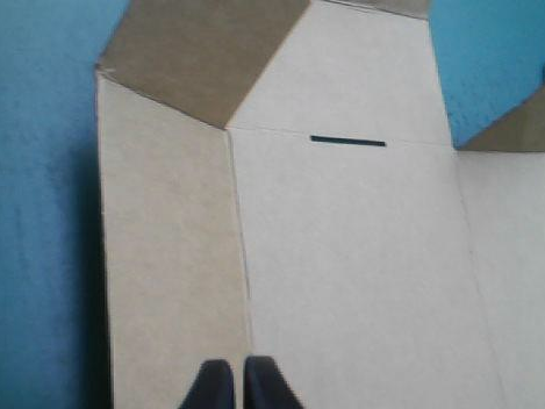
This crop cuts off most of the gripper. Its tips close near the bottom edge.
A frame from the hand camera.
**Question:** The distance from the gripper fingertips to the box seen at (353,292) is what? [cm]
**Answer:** 24.7

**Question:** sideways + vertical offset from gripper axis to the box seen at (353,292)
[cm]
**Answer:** 7.6 to the right, 7.9 down

